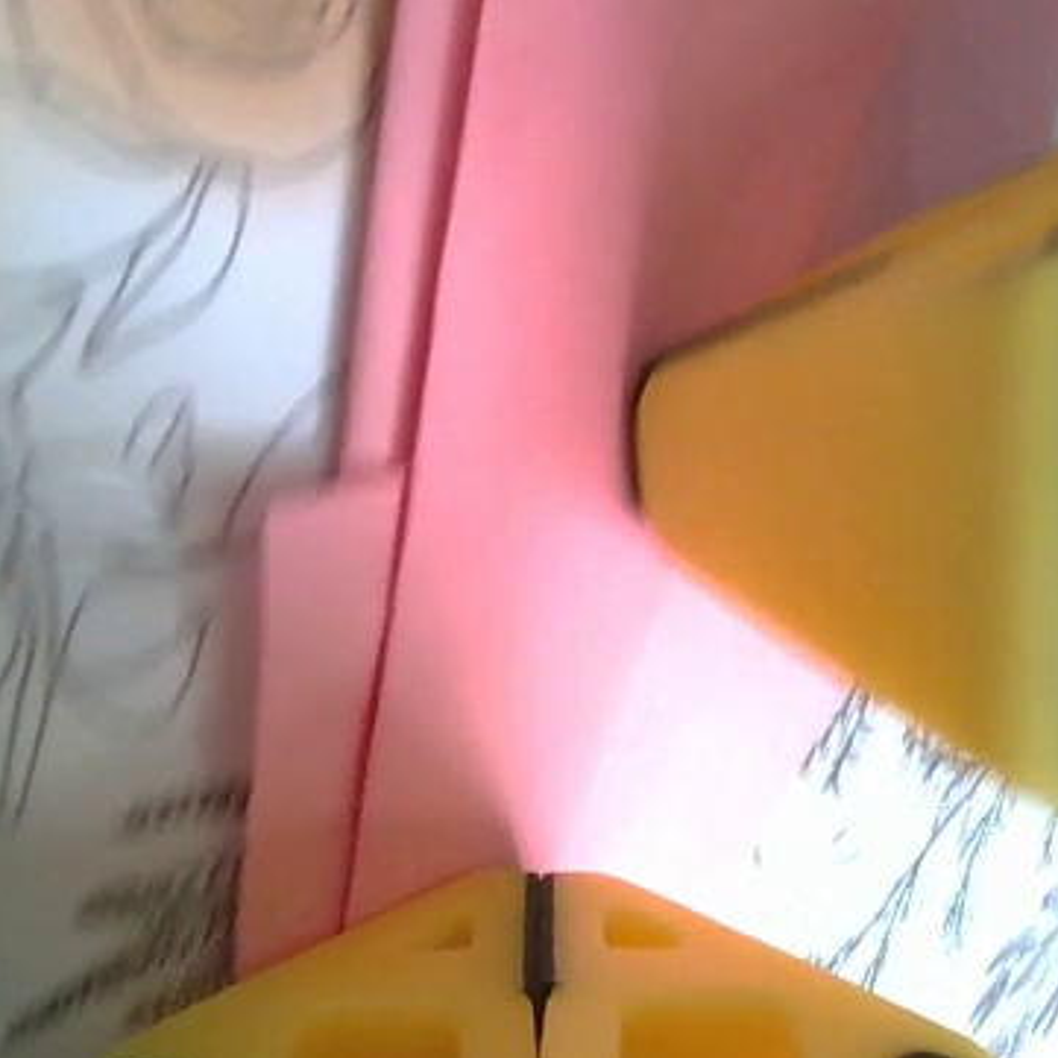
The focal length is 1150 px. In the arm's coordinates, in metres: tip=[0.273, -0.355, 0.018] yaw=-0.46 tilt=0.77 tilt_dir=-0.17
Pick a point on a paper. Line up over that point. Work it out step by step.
Paper: at (710, 162)
Where the gripper would land: (509, 915)
Offset right in the picture ~ 0.022 m
Offset up in the picture ~ 0.061 m
Picture right, in the arm's axes = (cos(yaw), sin(yaw)) = (cos(-0.46), sin(-0.46)) = (0.896, -0.444)
Picture up, in the arm's axes = (-sin(yaw), cos(yaw)) = (0.444, 0.896)
Move = offset right * picture right + offset up * picture up = 0.022 * (0.896, -0.444) + 0.061 * (0.444, 0.896) = (0.047, 0.045) m
Target = tip + move = (0.273, -0.355) + (0.047, 0.045) = (0.320, -0.310) m
Distance to move = sqrt(0.047**2 + 0.045**2) = 0.065 m
Lined up already (within 0.02 m)? 0.065 >= 0.02, so no
